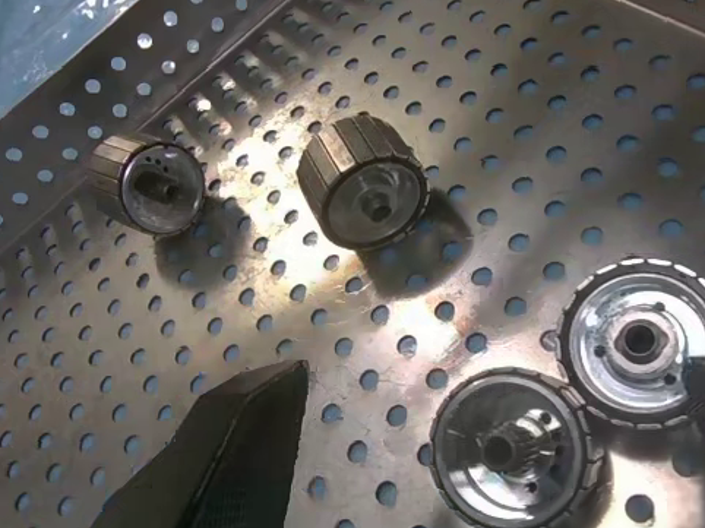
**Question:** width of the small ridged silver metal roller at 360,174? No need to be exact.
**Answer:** About 32 mm, judging by the image.

